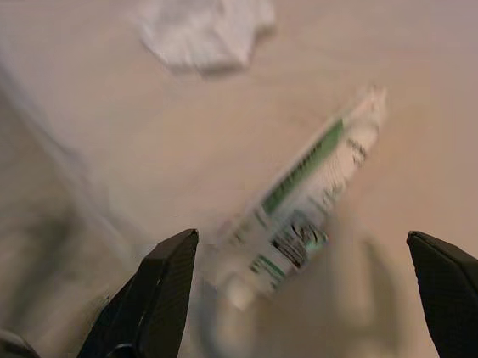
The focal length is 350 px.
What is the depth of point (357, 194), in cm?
18.4
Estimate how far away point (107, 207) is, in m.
0.220
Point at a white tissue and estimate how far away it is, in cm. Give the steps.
Location: (200, 34)
Edge pixels: (141, 35), (255, 35)
Apparent size = 255 − 141 = 114 px
Physical size ≈ 7.9 cm
Distance from the camera = focal length × physical size / apparent size = 350 × 7.9 / 114 = 24.3 cm
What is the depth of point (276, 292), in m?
0.164
